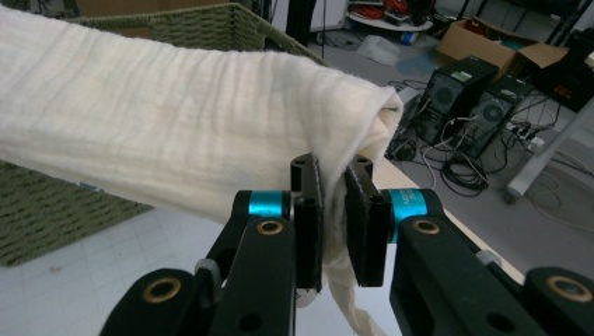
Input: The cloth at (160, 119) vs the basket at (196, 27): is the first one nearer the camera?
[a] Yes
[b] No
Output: a
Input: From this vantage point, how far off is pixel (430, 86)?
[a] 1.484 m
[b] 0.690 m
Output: a
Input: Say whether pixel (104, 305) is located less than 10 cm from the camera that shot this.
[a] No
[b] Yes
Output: a
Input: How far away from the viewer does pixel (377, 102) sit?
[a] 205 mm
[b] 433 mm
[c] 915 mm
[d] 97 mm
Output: d
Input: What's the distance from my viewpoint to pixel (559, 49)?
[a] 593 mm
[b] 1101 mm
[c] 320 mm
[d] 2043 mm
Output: d
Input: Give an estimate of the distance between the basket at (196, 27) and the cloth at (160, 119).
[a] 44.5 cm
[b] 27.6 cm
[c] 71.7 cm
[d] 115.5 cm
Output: a
